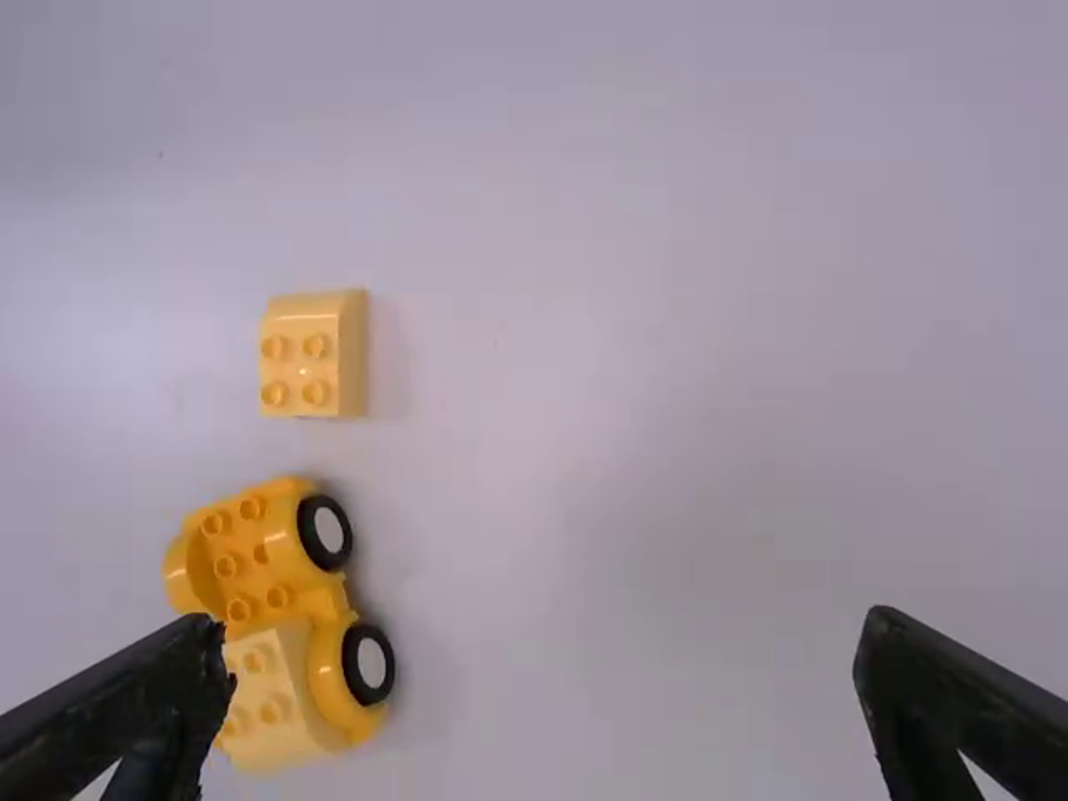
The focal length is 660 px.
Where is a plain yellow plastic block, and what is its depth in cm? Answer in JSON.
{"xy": [312, 334], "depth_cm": 22.8}
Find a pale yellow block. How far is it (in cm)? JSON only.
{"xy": [276, 726], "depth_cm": 20.8}
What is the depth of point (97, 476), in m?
0.271
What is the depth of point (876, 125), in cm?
20.5
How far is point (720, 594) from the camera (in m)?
0.212
